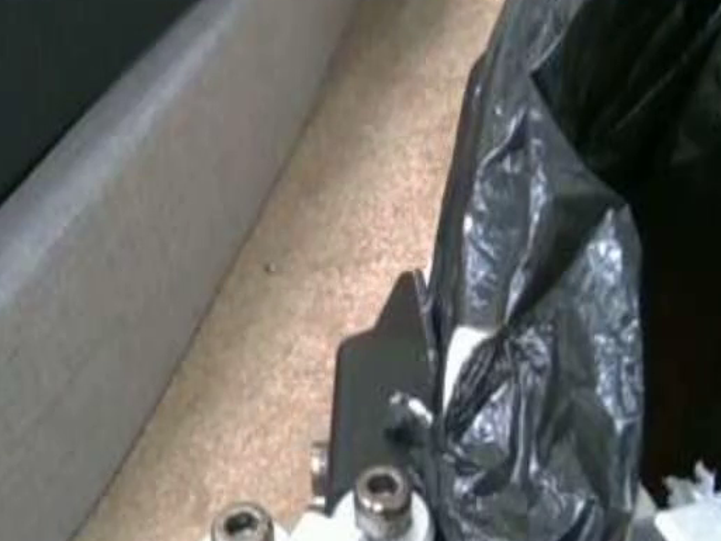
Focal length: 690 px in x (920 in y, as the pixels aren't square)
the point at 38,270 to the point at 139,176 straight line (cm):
9.1
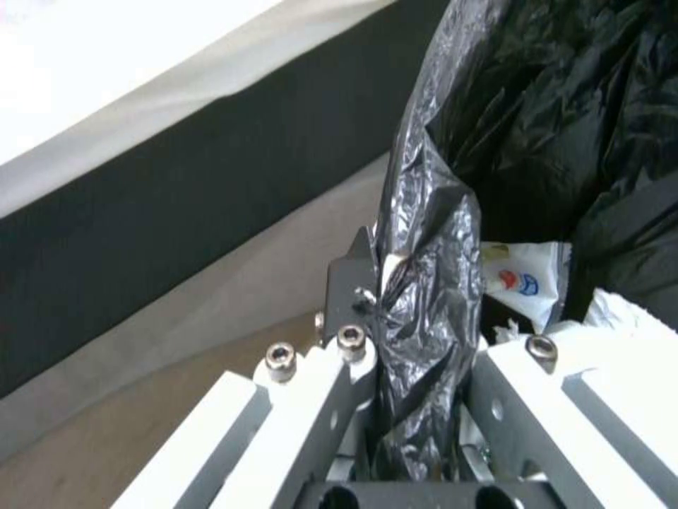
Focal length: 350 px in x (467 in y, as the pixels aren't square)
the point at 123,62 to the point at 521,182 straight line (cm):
24.5
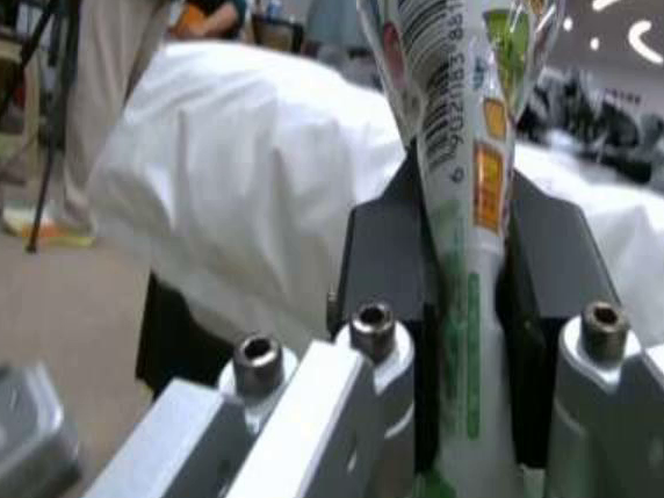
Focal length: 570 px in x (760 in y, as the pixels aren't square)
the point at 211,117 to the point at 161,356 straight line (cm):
25.3
